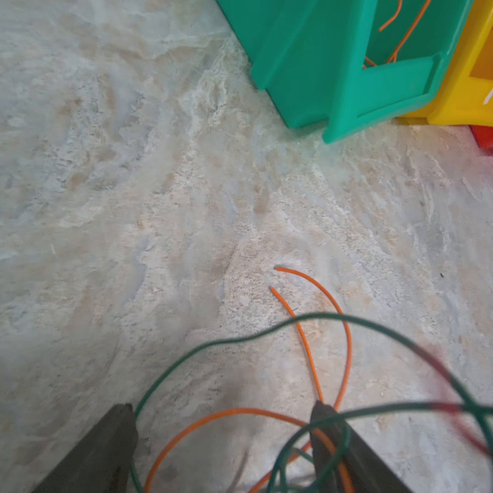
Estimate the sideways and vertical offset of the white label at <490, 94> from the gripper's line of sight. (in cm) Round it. Right: 20 cm; up: 10 cm
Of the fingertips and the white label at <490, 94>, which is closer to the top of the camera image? The white label at <490, 94>
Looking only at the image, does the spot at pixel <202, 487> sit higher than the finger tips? No
